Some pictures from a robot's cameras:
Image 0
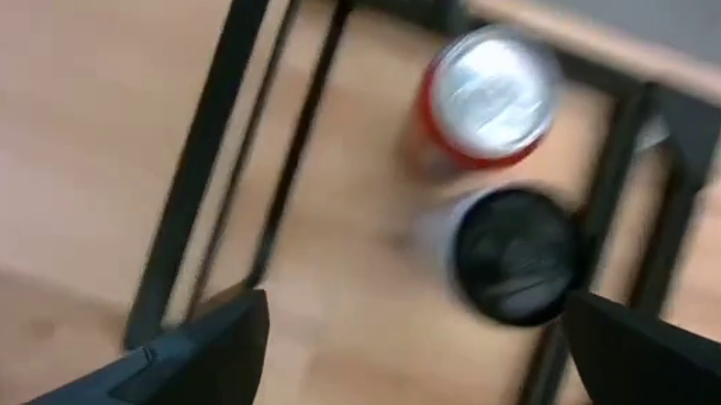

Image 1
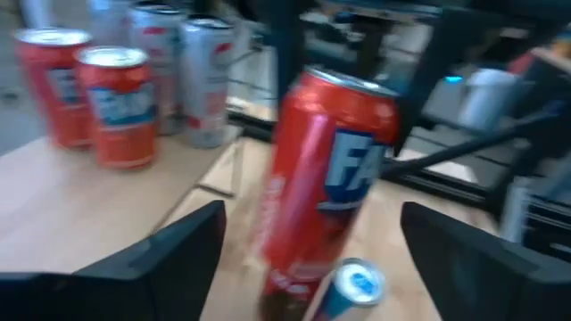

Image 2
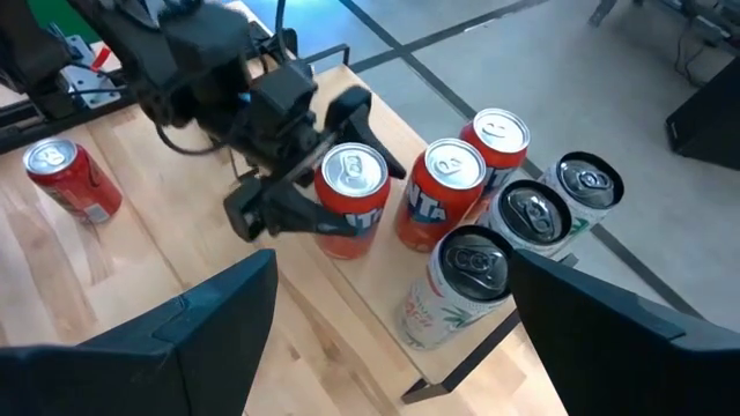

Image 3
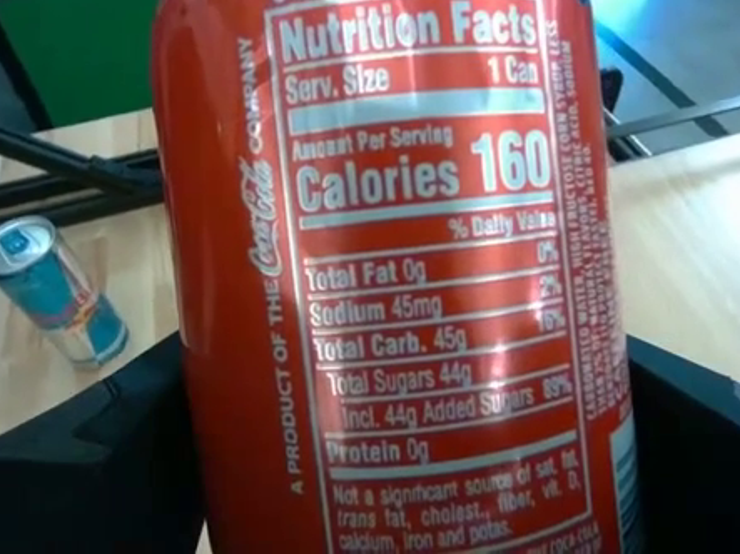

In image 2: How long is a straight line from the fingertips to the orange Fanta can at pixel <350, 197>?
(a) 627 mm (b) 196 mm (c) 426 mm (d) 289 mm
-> b
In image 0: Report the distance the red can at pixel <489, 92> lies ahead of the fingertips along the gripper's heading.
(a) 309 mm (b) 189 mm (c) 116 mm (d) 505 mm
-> c
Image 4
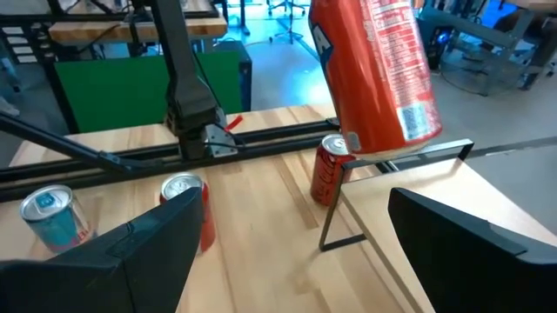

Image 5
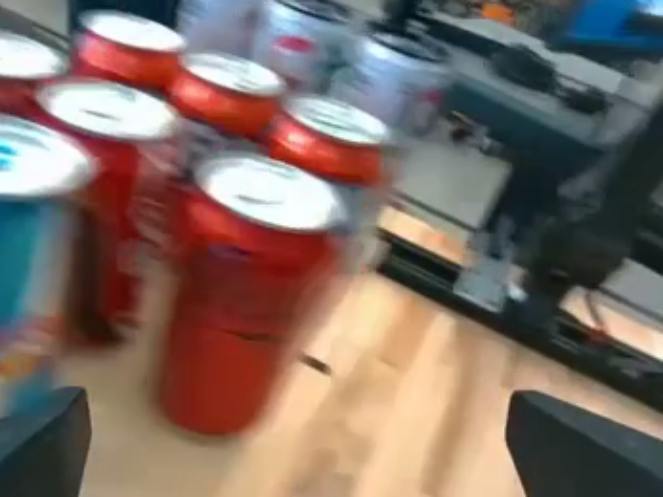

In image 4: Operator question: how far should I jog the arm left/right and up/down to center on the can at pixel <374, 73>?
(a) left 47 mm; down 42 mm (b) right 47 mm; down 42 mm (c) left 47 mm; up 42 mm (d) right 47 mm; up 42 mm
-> d
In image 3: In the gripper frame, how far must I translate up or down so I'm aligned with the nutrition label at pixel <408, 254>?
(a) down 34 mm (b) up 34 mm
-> b
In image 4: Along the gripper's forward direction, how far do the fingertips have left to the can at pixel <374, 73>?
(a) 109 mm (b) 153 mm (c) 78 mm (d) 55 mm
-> c
